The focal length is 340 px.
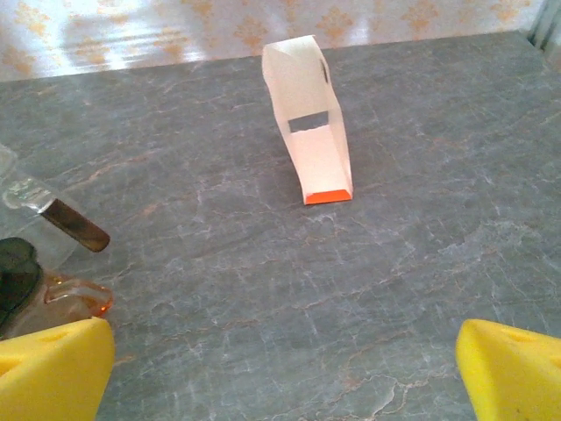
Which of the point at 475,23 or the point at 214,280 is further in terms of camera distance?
the point at 475,23

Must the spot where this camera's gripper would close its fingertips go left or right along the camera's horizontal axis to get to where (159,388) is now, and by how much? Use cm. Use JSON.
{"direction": "left", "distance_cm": 10.2}

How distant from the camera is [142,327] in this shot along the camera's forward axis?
0.314 m

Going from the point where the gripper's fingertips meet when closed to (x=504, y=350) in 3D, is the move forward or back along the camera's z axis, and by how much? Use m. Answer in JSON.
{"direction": "back", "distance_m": 0.019}

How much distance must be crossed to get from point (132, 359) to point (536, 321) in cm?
34.3

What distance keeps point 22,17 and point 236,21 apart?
0.354 metres

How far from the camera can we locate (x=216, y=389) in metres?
0.274

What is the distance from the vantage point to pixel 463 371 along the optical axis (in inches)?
3.61

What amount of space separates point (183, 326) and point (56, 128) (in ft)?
1.363

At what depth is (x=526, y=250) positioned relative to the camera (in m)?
0.322

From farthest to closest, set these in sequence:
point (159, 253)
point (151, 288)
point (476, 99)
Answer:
point (476, 99) > point (159, 253) > point (151, 288)

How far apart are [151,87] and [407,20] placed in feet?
1.468

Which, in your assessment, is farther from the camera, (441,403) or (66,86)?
(66,86)

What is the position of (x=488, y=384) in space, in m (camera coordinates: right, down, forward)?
(0.048, 0.042, 0.080)

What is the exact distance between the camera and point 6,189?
29.2cm

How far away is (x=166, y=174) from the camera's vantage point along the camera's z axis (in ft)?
1.435

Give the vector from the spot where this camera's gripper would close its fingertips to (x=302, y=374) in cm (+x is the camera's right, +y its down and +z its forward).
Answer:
(1.5, 9.9, 18.2)

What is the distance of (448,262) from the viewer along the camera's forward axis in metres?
0.322

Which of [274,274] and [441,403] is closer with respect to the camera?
[441,403]

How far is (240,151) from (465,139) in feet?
0.934

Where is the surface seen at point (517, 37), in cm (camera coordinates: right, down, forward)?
(38.8, -28.3, 56.3)

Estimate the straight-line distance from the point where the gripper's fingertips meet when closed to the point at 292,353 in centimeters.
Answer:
21.2

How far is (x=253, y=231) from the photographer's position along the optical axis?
369 millimetres

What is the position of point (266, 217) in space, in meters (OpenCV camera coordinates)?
(-0.020, 0.010, 0.379)

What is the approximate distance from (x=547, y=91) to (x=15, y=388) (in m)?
0.608

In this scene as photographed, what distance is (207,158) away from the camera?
45.0cm

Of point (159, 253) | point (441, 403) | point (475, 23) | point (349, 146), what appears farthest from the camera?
point (475, 23)
